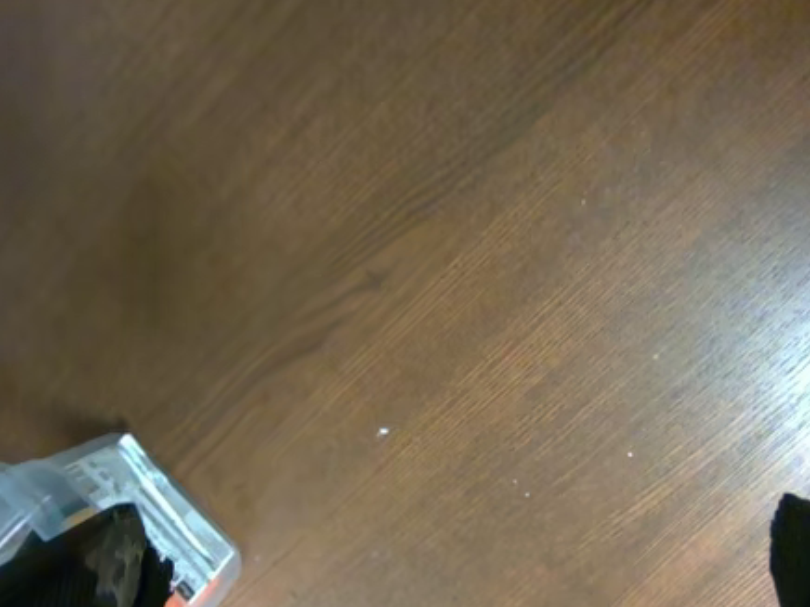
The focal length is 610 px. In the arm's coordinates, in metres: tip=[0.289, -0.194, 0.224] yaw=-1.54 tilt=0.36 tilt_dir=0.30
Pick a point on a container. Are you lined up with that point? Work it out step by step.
Container: at (2, 502)
Spot straight below the gripper: (482, 345)
Error right in the image ≈ -0.208 m
Error up in the image ≈ -0.062 m
Image right, in the arm's axes = (cos(yaw), sin(yaw)) = (cos(-1.54), sin(-1.54)) = (0.031, -1.000)
Image up, in the arm's axes = (-sin(yaw), cos(yaw)) = (1.000, 0.031)
Move = error right · image right + error up · image up = -0.208 · (0.031, -1.000) + (-0.062) · (1.000, 0.031) = (-0.068, 0.206) m
Target = tip + move = (0.289, -0.194) + (-0.068, 0.206) = (0.221, 0.012) m
Distance to move = √((-0.068)² + 0.206²) = 0.217 m
Lined up (within 0.02 m)? 0.217 ≥ 0.02, so no
